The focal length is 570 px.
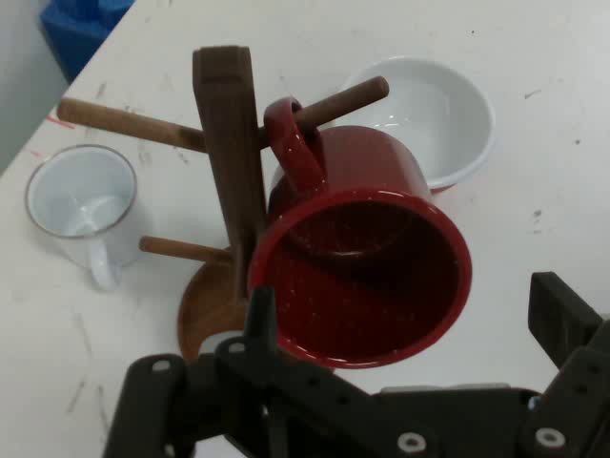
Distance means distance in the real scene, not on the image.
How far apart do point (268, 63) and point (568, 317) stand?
0.518 metres

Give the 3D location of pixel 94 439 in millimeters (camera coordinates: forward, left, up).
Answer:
(430, 156, -156)

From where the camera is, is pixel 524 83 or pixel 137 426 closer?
pixel 137 426

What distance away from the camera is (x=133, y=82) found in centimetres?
59.9

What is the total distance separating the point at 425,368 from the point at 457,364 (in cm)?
2.8

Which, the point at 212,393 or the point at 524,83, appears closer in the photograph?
the point at 212,393

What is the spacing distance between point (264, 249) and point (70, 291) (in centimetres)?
30.3

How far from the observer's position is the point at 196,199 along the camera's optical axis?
538 millimetres

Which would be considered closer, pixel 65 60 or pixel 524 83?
pixel 524 83

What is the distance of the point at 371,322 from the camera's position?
1.009 ft

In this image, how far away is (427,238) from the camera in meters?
0.309

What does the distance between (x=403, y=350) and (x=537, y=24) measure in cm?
53.9

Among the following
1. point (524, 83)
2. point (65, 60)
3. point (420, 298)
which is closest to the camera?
point (420, 298)

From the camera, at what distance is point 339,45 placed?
0.643m

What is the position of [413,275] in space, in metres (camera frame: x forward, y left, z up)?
(0.315, -0.059, -0.026)

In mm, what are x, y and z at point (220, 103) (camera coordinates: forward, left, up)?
(215, 32, 46)

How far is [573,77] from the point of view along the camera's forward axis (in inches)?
25.19

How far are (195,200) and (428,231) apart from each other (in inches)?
11.27

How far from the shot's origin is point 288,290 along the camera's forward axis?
0.305 m

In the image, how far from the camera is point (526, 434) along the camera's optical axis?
0.316 feet

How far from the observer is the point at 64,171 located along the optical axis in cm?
47.8

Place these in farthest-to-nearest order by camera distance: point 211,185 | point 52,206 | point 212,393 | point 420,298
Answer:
point 211,185 → point 52,206 → point 420,298 → point 212,393

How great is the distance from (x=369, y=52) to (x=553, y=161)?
22.6 centimetres
